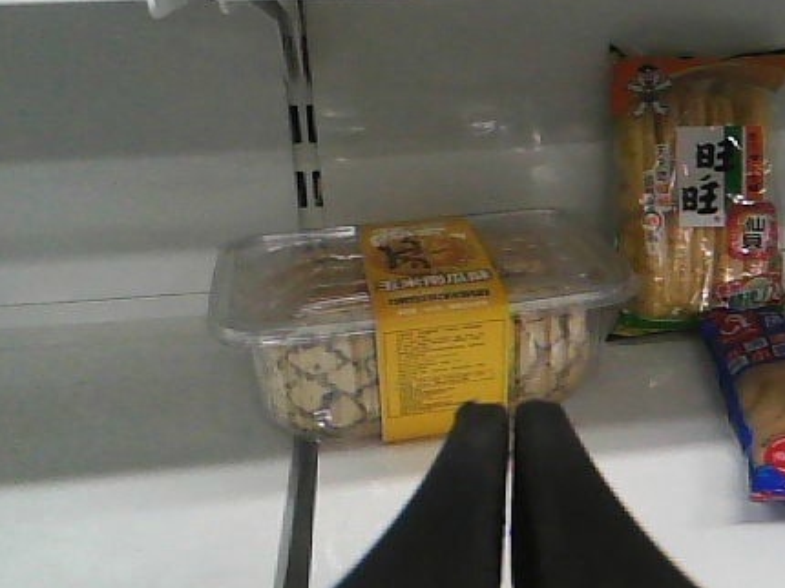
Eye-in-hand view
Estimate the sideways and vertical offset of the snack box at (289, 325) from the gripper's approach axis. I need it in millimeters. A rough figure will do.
left: 116, then down: 142

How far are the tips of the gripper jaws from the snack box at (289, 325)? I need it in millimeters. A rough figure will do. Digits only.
381

